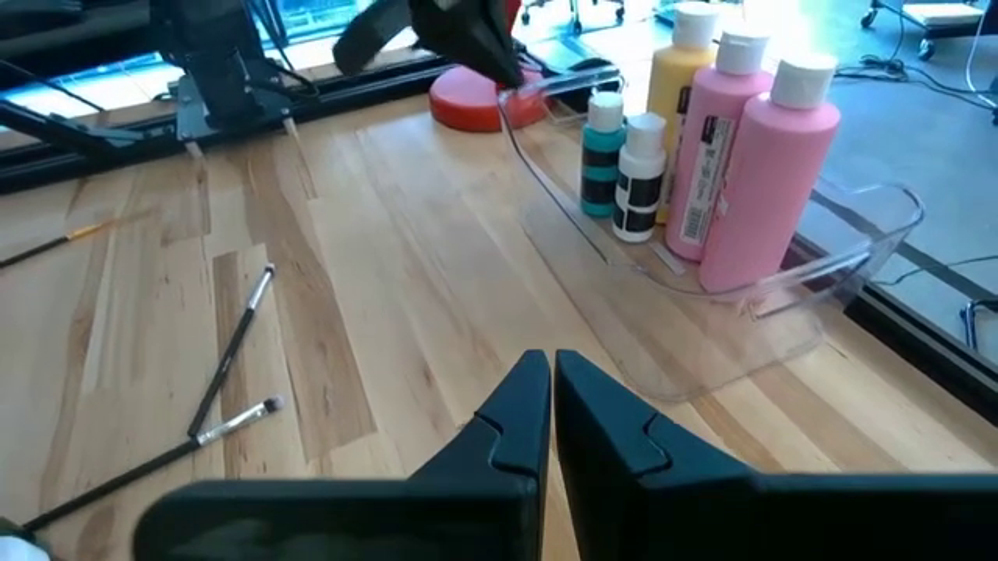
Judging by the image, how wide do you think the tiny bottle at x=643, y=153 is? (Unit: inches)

1.4

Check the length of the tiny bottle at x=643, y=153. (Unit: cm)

10.6

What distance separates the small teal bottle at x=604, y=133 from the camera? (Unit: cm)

39.4

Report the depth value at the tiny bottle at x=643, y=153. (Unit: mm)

367

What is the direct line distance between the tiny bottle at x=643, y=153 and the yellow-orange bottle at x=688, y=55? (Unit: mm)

70

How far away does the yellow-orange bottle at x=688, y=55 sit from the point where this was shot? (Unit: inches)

13.4

